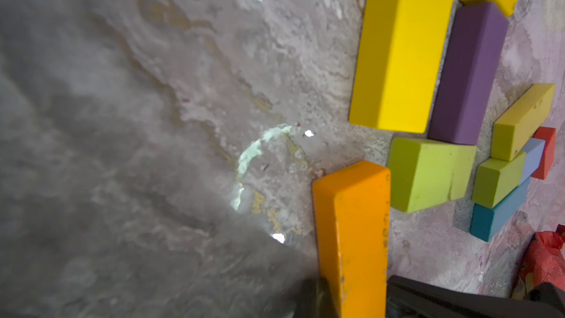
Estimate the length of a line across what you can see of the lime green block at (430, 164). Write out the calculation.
Actual size ≈ 3.0 cm
Edge pixels: (425, 208), (434, 141)
Size in pixels = √((434 − 425)² + (208 − 141)²) = 68 px
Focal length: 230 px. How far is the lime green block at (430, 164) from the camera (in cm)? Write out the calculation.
Depth = focal length × actual size ÷ size in pixels = 230 × 3.0 ÷ 68 = 10.1 cm
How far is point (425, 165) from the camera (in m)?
0.099
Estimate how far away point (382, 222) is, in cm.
9.1
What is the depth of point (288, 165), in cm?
7.6
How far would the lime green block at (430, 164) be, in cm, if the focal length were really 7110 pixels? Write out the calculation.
Depth = focal length × actual size ÷ size in pixels = 7110 × 3.0 ÷ 68 = 313.7 cm
